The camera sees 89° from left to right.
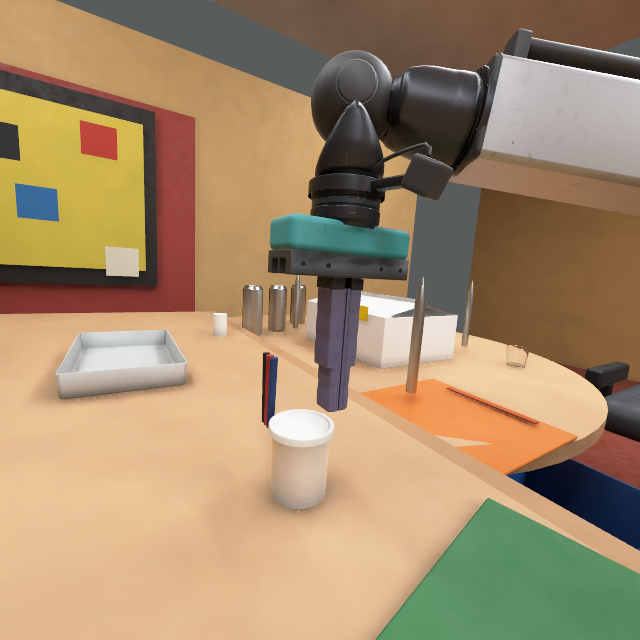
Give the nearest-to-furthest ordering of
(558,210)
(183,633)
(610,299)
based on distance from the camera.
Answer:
1. (183,633)
2. (610,299)
3. (558,210)

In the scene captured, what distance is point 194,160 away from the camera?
7.347ft

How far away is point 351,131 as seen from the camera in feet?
0.827

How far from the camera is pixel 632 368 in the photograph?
12.052 feet

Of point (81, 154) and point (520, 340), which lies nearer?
point (81, 154)

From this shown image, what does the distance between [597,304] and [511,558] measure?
191.69 inches

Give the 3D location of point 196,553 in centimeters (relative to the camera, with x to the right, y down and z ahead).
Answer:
(-11.1, 20.9, 28.9)

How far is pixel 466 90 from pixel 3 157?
2.418 metres

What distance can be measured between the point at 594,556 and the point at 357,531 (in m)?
0.217

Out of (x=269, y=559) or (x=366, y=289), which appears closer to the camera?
(x=269, y=559)

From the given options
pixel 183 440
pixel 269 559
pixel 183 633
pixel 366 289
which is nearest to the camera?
pixel 183 633

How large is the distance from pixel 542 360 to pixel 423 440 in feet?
3.446

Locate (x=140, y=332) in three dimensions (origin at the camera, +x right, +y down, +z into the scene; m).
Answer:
(-0.534, 0.037, 0.959)

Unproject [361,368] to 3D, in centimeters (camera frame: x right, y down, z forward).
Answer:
(13.2, 15.4, 102.3)

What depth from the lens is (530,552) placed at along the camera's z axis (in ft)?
0.975

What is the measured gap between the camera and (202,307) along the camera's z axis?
243.3 cm

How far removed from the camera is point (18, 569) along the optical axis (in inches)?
10.41

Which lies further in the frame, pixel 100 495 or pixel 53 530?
pixel 100 495

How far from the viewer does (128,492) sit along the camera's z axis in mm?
359

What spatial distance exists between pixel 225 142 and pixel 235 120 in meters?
0.180

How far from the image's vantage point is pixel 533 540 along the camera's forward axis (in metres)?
0.311

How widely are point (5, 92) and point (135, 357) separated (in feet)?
6.297

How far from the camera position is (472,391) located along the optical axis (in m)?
0.873
